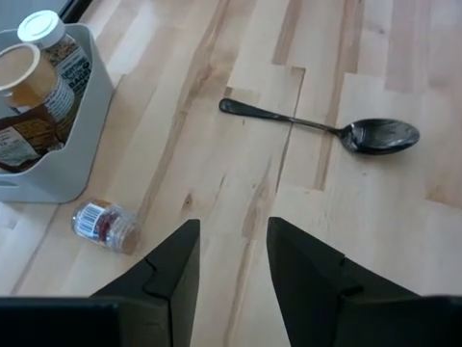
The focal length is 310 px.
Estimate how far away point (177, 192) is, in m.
0.326
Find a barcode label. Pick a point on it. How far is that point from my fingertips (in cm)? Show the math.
Where the fingertips would meet: pixel (235, 230), depth: about 11.0 cm
Barcode label: pixel (93, 211), depth: about 28.7 cm
Ahead = object depth - fingertip depth = 28.7 - 11.0 = 17.7 cm
Right of the fingertips: about -11.4 cm
Down from the fingertips: about 1.3 cm
Distance = sqrt(ahead^2 + right^2 + down^2) = sqrt(17.7^2 + (-11.4)^2 + 1.3^2) = 21.1 cm
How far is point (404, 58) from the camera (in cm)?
35.6
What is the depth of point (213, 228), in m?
0.303
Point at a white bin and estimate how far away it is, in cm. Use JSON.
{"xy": [53, 182], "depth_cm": 30.3}
